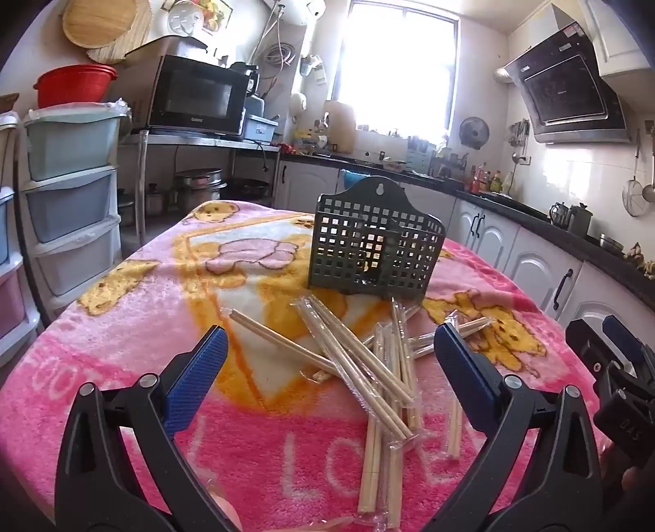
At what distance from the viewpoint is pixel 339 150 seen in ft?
6.66

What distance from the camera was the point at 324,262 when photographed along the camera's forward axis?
0.34 metres

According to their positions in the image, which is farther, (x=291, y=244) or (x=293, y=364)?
(x=291, y=244)

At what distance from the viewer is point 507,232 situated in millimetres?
860

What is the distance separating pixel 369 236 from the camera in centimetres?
33.4

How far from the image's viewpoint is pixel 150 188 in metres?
0.90

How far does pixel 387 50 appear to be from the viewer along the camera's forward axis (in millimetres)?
1743

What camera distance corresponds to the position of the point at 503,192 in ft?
5.01

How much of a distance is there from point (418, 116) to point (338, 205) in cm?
213.1

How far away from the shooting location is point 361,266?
0.34m

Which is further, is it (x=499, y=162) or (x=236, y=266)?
(x=499, y=162)

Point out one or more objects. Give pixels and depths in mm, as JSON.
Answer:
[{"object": "microwave", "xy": [196, 98], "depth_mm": 649}, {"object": "dark green perforated utensil holder", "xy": [374, 245], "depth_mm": 332}, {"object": "pink blanket-covered table", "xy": [123, 327], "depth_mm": 193}]

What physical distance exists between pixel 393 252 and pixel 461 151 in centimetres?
208.9

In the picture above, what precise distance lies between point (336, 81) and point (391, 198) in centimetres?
221.9

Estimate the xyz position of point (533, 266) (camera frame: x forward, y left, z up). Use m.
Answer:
(0.648, -0.705, -0.017)

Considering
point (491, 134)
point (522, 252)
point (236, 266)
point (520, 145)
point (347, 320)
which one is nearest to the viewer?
point (347, 320)

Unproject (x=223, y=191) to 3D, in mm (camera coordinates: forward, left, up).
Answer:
(1418, 632, 429)

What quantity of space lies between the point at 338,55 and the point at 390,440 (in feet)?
8.52
